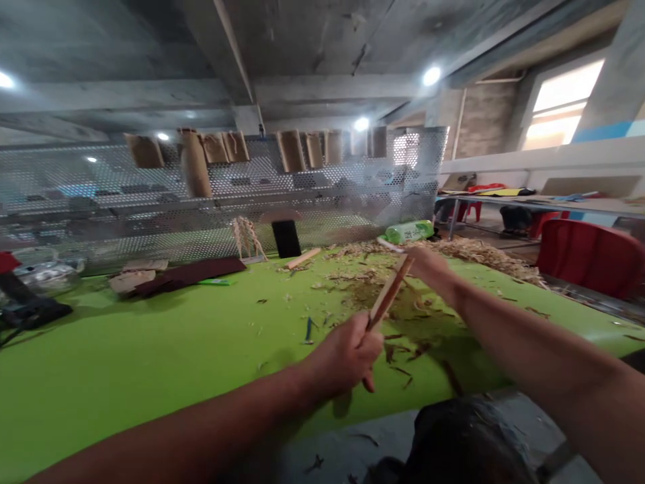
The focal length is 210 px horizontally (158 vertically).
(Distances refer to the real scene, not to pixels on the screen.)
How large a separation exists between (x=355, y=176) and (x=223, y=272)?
541.5 centimetres

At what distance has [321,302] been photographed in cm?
46.3

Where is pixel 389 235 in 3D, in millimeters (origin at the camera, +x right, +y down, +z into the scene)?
(258, -30, 833)

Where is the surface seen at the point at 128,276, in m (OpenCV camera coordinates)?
(-0.596, 0.140, 0.631)

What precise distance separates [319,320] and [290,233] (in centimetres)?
42.6

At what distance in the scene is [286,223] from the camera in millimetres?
736

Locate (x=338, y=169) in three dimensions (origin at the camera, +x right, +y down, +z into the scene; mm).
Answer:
(485, -2924, 6624)

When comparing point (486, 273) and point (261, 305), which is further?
point (486, 273)

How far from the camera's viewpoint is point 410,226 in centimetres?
77.6

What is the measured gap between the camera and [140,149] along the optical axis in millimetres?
538

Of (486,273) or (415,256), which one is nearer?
(415,256)

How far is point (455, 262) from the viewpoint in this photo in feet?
2.049

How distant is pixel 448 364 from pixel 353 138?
785.6cm

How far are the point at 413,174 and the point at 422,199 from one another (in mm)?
129

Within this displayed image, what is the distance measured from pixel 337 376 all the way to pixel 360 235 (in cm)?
76.2

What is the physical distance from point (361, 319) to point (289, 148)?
0.638m

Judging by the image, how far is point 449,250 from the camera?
69.9cm

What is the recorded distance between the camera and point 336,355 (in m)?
0.224

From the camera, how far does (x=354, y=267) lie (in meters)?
0.634

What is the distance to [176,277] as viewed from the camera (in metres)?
0.610
